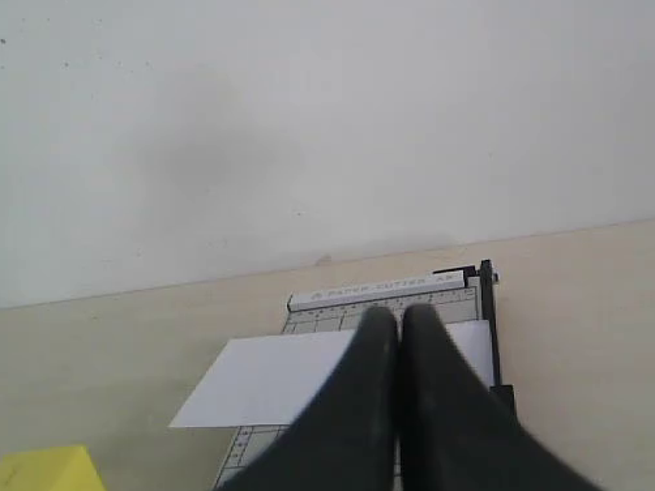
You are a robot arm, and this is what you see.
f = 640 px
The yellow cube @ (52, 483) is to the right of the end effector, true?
no
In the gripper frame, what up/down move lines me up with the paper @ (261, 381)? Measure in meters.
down: 0.25 m
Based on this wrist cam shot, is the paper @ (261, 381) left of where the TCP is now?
yes
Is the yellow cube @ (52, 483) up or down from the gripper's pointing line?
down
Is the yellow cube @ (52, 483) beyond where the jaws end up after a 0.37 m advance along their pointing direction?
no
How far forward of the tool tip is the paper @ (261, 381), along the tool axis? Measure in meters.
~0.31 m
